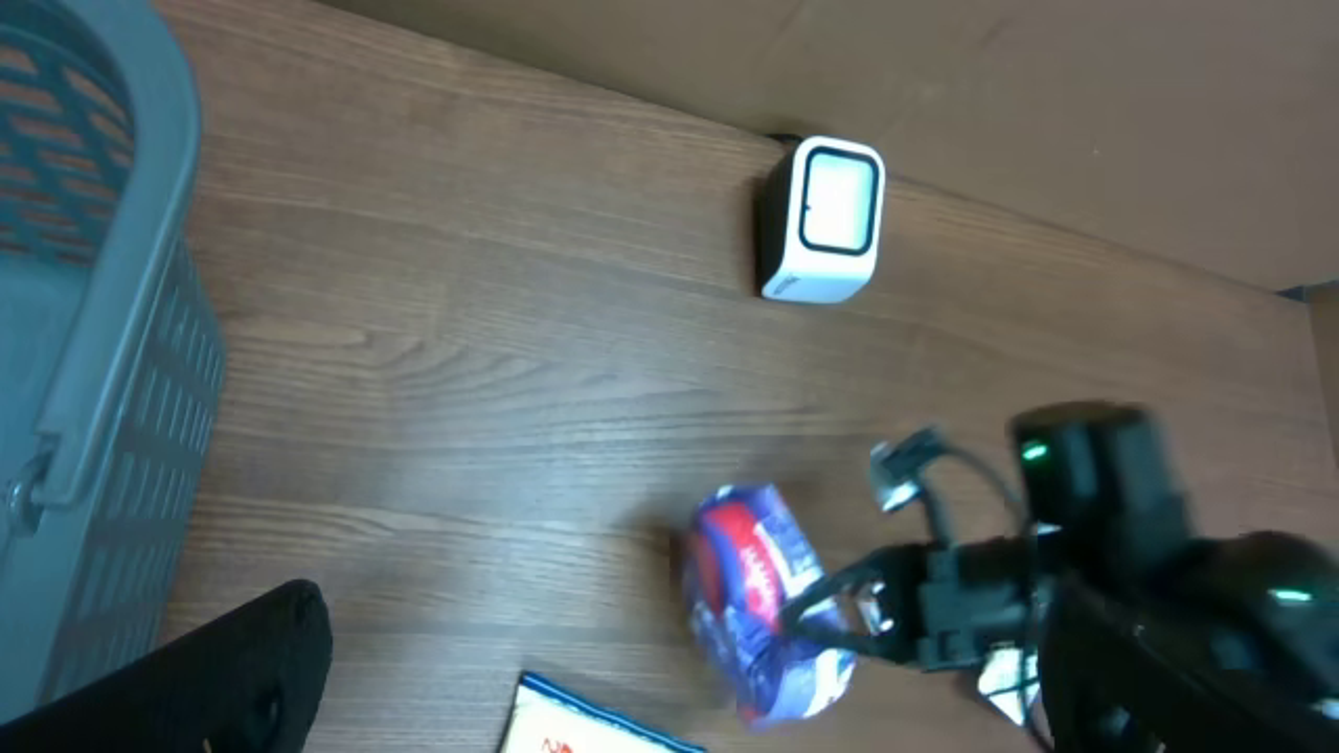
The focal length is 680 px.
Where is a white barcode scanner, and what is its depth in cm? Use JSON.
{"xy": [821, 201], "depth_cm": 55.5}
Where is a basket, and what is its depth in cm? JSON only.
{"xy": [109, 325], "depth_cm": 20.1}
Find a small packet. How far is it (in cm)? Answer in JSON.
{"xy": [756, 565], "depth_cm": 42.3}
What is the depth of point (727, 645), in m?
0.429
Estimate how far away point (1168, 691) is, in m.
0.068
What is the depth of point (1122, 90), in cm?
56.6
